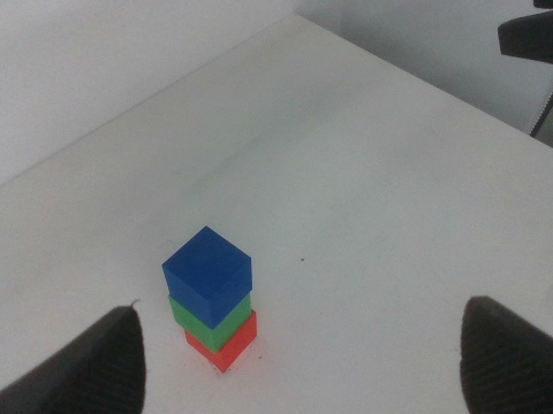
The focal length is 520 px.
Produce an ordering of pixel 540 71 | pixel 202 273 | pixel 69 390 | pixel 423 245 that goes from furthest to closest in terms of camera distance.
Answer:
pixel 540 71
pixel 423 245
pixel 202 273
pixel 69 390

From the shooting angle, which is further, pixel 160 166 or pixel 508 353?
pixel 160 166

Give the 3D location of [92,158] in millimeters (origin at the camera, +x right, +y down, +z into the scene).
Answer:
(-241, -64, 695)

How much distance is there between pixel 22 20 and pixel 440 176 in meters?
0.51

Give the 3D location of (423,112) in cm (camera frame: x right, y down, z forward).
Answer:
(20.9, -13.5, 73.7)

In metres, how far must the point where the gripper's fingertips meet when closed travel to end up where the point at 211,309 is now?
0.30

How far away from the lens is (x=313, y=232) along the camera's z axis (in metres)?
0.61

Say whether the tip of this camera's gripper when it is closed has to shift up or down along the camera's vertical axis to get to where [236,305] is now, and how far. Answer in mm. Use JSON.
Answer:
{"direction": "down", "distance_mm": 55}

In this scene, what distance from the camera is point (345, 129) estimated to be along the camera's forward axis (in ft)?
2.36

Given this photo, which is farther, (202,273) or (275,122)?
(275,122)

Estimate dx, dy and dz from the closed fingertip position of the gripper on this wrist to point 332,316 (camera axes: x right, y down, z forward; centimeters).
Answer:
(5.2, 8.6, 42.5)

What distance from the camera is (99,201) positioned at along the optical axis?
0.65 m

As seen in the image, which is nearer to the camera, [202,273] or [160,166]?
[202,273]

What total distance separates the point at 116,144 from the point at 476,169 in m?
0.48

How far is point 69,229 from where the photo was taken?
624 mm

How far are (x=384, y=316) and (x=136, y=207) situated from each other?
0.32 meters

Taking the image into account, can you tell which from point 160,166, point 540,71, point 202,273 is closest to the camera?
point 202,273

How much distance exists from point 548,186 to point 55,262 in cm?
59.8

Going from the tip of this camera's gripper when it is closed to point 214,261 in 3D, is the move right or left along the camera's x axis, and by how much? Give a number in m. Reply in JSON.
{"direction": "left", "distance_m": 0.056}

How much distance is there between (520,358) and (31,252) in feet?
1.99

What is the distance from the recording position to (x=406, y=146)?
2.282ft

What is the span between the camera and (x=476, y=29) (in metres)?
0.83

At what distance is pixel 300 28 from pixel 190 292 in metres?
0.59

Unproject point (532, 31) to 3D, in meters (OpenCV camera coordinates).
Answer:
(0.157, -0.108, 0.318)

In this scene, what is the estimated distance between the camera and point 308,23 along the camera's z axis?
0.88 m

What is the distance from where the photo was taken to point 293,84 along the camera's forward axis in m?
0.78

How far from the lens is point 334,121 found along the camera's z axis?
730 millimetres
